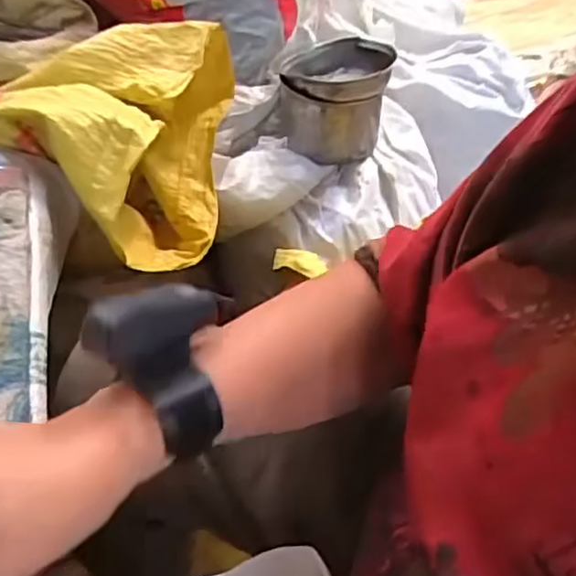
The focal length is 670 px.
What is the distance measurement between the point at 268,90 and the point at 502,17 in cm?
169.1

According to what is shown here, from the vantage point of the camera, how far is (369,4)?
3.884 ft

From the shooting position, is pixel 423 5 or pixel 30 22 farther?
pixel 423 5

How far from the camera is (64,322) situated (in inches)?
29.58

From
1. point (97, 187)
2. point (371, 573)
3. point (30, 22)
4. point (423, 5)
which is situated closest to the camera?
point (371, 573)

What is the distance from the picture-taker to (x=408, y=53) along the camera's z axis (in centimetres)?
114.3

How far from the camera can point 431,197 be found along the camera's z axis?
0.896 metres

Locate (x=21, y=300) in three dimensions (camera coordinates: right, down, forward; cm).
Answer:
(-19.3, 0.9, 48.8)

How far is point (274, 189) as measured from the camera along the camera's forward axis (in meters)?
0.816

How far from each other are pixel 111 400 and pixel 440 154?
1064 millimetres

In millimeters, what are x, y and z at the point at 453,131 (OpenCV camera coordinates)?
(308, -291, 1251)

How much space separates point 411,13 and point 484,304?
3.900 feet

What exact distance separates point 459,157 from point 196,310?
1061mm

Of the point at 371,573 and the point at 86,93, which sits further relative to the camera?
the point at 86,93

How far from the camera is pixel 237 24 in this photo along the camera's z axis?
2.982 ft

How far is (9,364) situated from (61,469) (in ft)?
0.504

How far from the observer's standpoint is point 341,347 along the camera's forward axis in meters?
0.387

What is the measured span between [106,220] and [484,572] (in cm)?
43.5

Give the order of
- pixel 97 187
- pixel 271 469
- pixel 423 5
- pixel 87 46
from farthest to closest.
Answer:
pixel 423 5 > pixel 87 46 > pixel 97 187 > pixel 271 469

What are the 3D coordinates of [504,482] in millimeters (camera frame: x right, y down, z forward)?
(79, 71, 244)

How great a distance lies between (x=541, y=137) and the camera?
0.904 feet

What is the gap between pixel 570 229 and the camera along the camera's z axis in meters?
0.269

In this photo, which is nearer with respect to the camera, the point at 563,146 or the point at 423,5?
the point at 563,146
